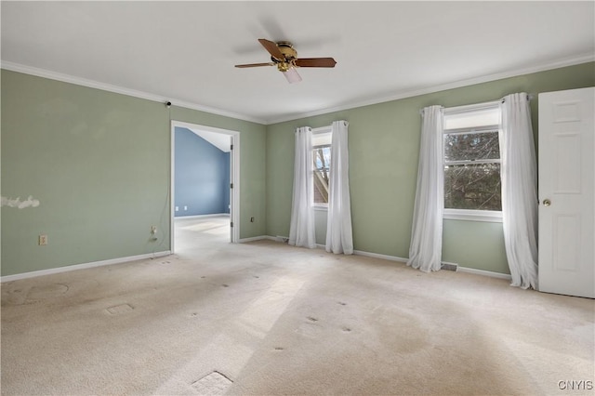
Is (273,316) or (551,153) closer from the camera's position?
(273,316)

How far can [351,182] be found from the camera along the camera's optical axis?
5.20 m

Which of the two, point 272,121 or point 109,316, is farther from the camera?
point 272,121

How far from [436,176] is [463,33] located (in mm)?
1837

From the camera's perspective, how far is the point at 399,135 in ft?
15.3

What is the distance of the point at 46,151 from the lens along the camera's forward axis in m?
3.84

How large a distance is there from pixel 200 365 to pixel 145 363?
0.35 m

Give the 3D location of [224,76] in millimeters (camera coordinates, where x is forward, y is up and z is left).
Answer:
(3949, 1553, 934)

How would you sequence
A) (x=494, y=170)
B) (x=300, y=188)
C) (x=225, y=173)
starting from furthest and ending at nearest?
1. (x=225, y=173)
2. (x=300, y=188)
3. (x=494, y=170)

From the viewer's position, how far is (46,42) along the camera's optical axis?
9.90 feet

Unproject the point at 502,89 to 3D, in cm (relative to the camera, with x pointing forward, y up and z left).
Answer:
(380, 133, -252)

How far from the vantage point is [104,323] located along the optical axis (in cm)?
253

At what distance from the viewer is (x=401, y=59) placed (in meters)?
3.39

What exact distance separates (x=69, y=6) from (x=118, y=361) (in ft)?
8.74

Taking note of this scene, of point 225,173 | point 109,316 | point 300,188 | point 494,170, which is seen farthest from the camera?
point 225,173

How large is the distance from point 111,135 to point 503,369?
5019 mm

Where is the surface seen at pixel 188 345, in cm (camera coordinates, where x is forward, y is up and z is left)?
(217, -104, 77)

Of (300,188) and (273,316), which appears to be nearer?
(273,316)

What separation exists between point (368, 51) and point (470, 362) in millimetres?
2881

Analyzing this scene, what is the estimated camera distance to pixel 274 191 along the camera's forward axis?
6.53 meters

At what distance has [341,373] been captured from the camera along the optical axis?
1.86m

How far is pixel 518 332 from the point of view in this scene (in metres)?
2.39

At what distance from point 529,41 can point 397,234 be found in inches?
110
